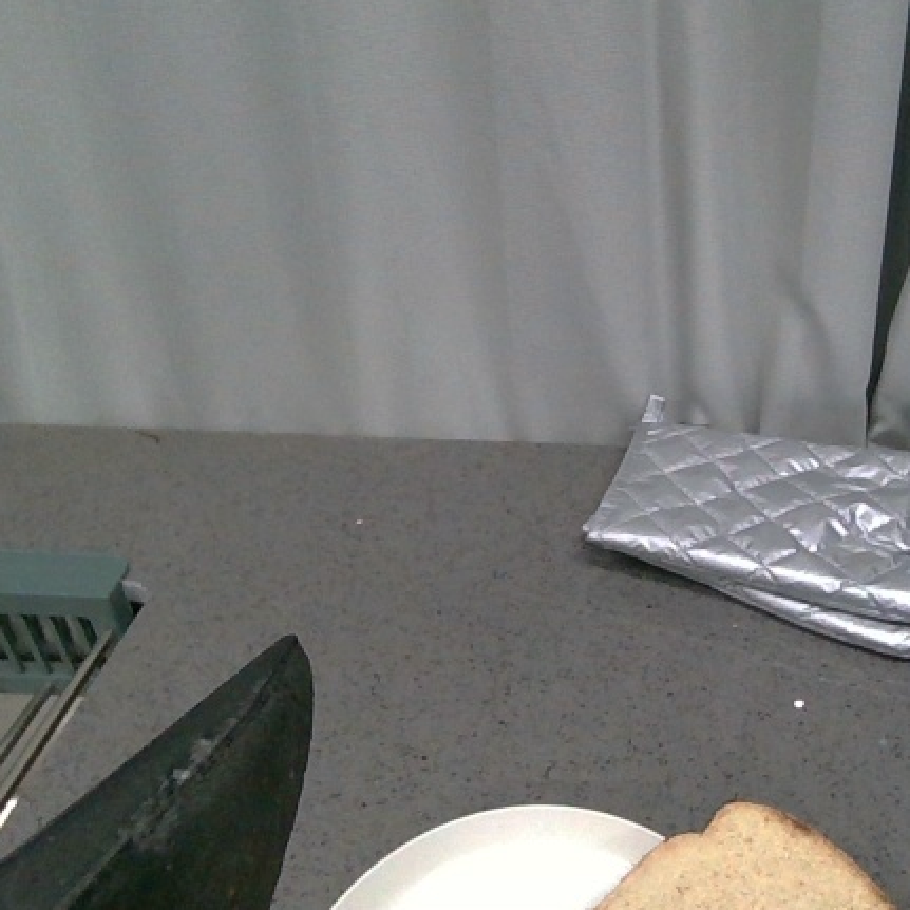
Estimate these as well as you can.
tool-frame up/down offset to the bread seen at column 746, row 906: down: 22 cm
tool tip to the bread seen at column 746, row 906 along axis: 11 cm
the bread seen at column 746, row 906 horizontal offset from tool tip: right: 5 cm
